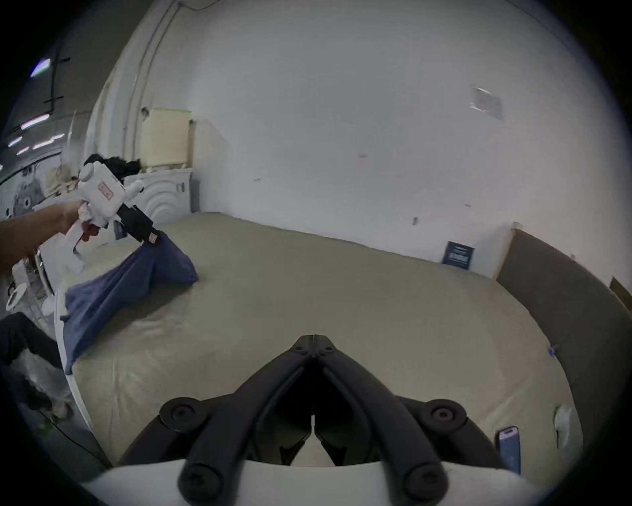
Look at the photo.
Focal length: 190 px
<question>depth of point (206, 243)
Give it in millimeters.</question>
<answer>About 758 mm</answer>
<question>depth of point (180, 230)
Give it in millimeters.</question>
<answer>About 858 mm</answer>
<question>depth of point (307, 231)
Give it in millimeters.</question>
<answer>About 1156 mm</answer>
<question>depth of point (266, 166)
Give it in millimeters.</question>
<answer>About 1094 mm</answer>
